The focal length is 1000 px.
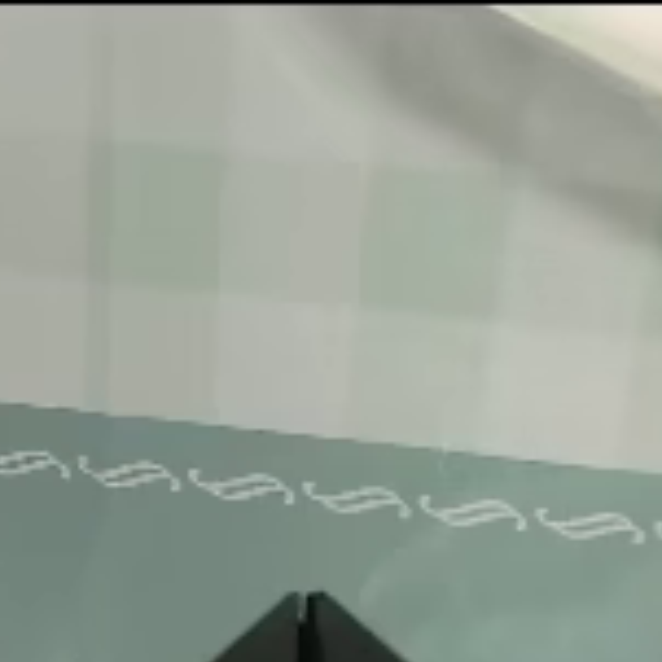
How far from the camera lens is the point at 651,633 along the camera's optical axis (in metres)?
0.325

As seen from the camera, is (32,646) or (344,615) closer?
(344,615)

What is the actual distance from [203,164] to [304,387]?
7.3 cm

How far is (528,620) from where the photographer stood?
0.326 metres

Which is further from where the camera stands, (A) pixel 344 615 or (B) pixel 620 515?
(B) pixel 620 515

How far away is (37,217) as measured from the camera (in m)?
0.301

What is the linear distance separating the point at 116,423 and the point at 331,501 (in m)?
0.073

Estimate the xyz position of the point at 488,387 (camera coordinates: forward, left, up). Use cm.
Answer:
(30.8, -4.8, -1.7)

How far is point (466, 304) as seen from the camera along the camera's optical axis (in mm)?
302

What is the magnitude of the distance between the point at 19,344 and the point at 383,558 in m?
0.135

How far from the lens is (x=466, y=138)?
0.290 metres

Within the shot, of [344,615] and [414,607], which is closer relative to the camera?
[344,615]

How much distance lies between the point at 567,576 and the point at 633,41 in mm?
161

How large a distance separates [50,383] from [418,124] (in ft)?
0.449

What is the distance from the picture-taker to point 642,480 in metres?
0.312

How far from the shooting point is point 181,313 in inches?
12.06

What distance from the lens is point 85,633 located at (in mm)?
334

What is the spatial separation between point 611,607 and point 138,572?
156 mm

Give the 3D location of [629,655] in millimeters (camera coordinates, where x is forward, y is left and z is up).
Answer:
(327, -99, -107)

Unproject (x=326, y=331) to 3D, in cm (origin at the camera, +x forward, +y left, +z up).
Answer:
(30.6, 0.1, 0.0)

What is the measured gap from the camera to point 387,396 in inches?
12.20
